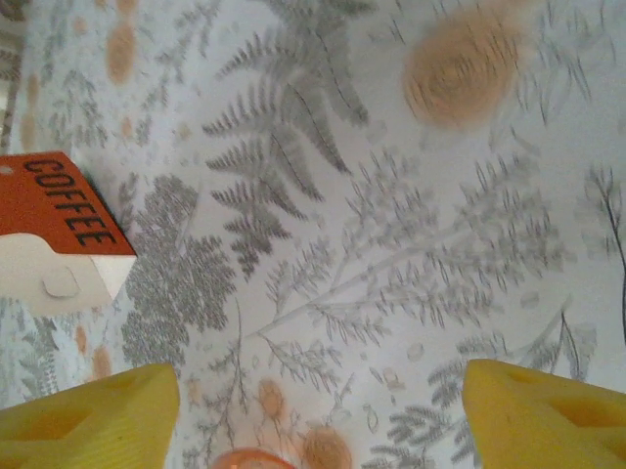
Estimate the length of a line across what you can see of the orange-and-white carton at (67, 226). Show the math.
True size ≈ 12.1 cm
Edge pixels: (67, 157), (67, 312)
Size in the image = 312 - 157 = 155 px
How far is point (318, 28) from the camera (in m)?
0.169
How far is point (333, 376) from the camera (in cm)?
17.5
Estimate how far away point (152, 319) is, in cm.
26.1
